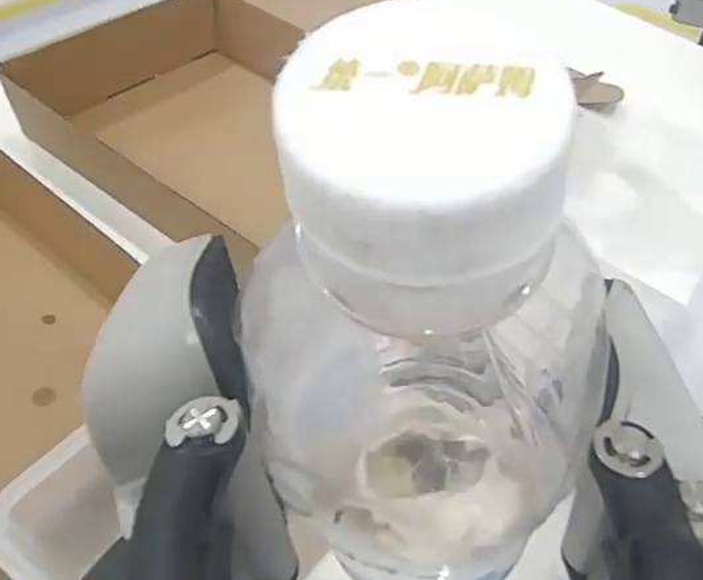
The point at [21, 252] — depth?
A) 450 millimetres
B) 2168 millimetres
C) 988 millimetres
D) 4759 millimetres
A
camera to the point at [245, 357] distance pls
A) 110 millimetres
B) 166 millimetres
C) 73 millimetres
A
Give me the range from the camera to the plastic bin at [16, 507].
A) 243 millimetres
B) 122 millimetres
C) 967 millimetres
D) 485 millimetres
A
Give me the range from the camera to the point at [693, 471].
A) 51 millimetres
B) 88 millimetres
B
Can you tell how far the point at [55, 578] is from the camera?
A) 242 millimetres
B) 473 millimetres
A
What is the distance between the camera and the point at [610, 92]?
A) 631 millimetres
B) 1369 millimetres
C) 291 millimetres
A
